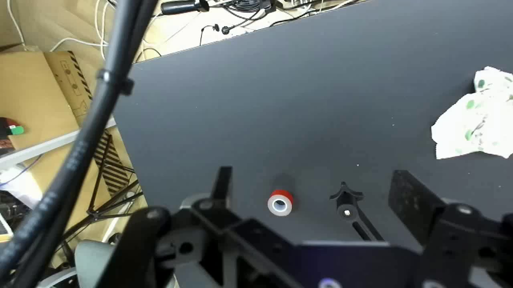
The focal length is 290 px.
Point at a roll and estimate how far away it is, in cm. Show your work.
Location: (280, 199)
Opposite edges: (280, 189), (280, 216)
Size in pixels = 216 - 189 = 27 px
Actual size ≈ 5.7 cm
Depth = focal length * actual size / size in pixels = 290 * 5.7 / 27 = 61.2 cm
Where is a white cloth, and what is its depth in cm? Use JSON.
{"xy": [473, 129], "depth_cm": 45.2}
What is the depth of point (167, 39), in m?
1.369
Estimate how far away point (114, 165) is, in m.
1.583
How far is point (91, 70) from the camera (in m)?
1.560
